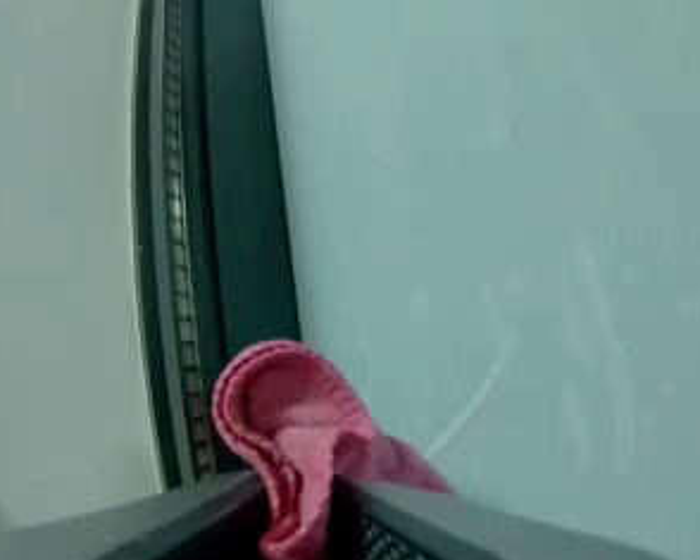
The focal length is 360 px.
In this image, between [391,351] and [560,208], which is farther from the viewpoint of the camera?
[391,351]

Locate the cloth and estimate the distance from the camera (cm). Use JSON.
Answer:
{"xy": [291, 411], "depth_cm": 10.3}

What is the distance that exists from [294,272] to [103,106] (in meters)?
0.24

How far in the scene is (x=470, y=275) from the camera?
15.5 cm

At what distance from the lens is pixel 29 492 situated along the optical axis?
18.7 cm

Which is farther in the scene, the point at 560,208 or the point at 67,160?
the point at 67,160

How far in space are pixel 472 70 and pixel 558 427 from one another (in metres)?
0.15

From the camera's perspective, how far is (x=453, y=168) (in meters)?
0.16

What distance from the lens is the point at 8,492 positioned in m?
0.18

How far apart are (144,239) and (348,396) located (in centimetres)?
22.0

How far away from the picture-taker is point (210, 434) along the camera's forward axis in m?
0.19

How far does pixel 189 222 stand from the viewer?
207 millimetres

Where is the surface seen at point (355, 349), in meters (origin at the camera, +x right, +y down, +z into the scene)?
(0.004, 0.041, 0.212)

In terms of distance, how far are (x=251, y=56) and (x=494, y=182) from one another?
22.1 cm

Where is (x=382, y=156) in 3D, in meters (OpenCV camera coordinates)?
(0.018, -0.066, 0.190)

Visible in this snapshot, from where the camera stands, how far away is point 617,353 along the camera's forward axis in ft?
0.36

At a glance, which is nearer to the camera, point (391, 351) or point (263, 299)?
point (391, 351)

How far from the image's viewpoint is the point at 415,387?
17.8 cm
